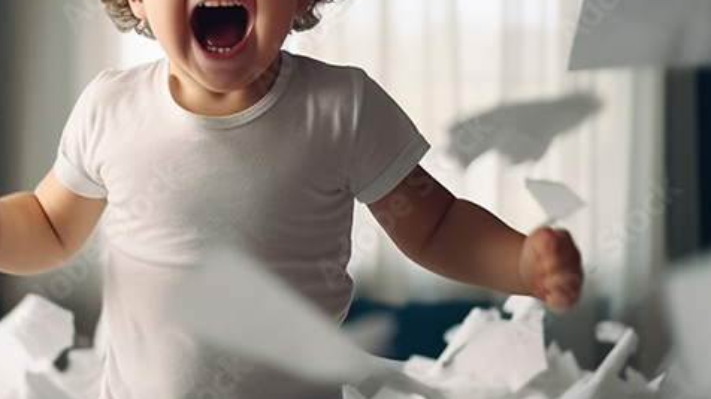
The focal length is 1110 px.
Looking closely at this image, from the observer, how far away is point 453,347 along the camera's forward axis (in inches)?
47.5

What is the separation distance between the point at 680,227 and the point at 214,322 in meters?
2.92

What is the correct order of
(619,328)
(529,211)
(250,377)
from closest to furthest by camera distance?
(250,377), (619,328), (529,211)

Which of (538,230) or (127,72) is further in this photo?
(127,72)

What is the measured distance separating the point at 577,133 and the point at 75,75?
1442 mm

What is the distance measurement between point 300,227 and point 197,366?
121 mm

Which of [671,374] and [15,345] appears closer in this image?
[671,374]

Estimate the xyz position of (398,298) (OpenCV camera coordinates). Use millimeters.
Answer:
(117, 279, 3180)

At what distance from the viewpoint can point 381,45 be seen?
3153 millimetres

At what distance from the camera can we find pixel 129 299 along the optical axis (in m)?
0.79

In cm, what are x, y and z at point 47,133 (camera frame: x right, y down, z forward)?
(-88, -19, 310)

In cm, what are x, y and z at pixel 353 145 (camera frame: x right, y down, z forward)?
(0, -4, 80)

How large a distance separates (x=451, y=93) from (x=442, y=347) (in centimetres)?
73

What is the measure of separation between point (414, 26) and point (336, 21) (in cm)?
36

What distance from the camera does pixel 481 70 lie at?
10.6 ft

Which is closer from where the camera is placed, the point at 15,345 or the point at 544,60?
the point at 15,345

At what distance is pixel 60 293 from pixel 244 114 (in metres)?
2.42

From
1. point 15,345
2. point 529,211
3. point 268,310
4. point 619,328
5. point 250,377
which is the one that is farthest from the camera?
point 529,211

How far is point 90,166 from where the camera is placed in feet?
2.70

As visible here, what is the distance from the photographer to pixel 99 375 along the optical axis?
1142 mm

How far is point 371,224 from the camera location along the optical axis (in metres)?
3.03

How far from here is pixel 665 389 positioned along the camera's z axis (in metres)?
0.87

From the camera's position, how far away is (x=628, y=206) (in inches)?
130
